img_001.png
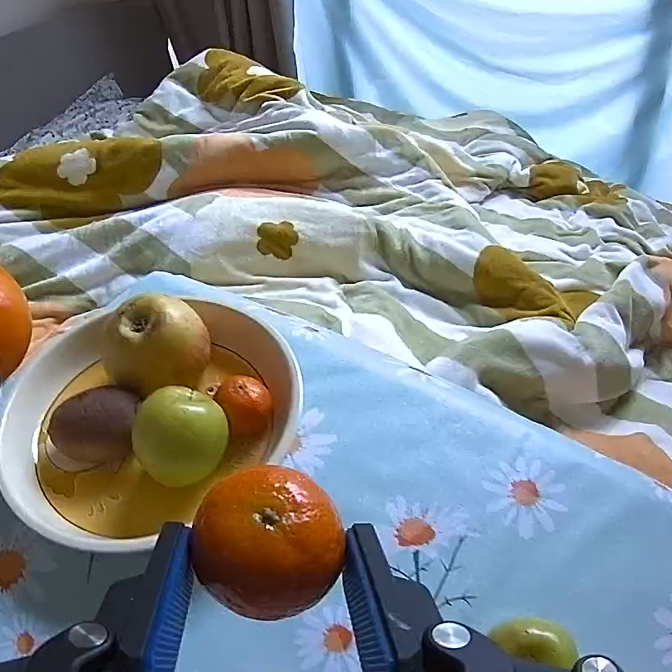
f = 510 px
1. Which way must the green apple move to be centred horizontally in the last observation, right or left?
right
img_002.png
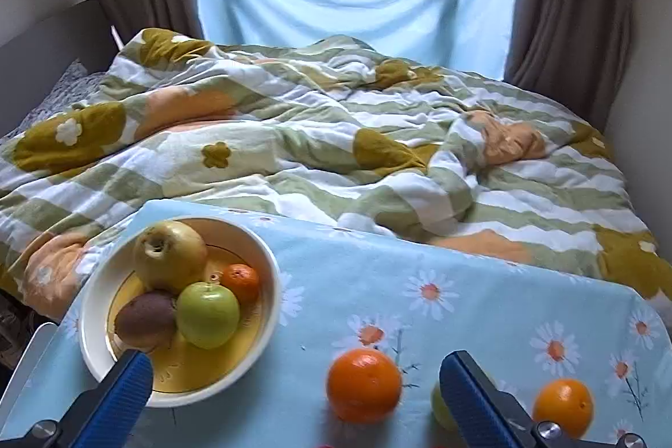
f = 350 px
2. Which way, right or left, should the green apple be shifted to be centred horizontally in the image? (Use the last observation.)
right
